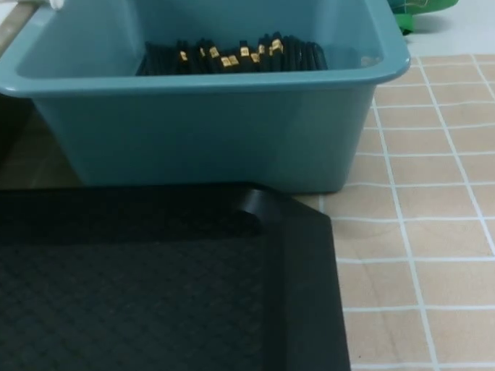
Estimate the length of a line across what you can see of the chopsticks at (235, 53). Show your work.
True span ≈ 16.0 cm
Edge pixels: (142, 58), (323, 50)
Span in pixels = √((323 − 142)² + (58 − 50)²) = 181 px
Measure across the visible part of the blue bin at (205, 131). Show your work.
True span ≈ 19.2 cm
Edge pixels: (5, 94), (373, 94)
Span in pixels = 373 − 5 = 368 px
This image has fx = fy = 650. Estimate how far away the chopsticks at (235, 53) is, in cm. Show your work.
Depth = focal length × true span ÷ span in pixels = 650 × 16.0 ÷ 181 = 57.5 cm
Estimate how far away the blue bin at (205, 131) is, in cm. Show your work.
Depth = focal length × true span ÷ span in pixels = 650 × 19.2 ÷ 368 = 33.9 cm
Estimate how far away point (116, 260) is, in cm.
36.4
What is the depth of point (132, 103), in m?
0.350
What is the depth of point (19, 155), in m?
0.460
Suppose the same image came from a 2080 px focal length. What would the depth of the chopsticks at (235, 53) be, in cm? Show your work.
Depth = focal length × true span ÷ span in pixels = 2080 × 16.0 ÷ 181 = 183.9 cm
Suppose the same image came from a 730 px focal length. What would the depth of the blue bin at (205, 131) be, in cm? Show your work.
Depth = focal length × true span ÷ span in pixels = 730 × 19.2 ÷ 368 = 38.1 cm
